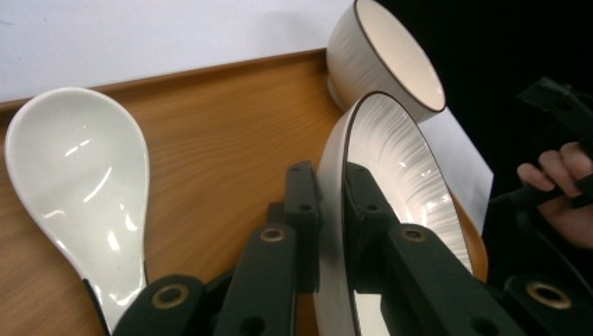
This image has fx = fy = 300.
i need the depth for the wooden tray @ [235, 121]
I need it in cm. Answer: approximately 18.7 cm
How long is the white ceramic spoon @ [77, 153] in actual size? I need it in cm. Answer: approximately 6.7 cm
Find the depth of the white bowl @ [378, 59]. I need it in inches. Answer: approximately 8.2 in
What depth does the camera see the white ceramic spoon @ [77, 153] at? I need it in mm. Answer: approximately 113 mm
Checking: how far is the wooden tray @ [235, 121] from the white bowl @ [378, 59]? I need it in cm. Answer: approximately 10.6 cm
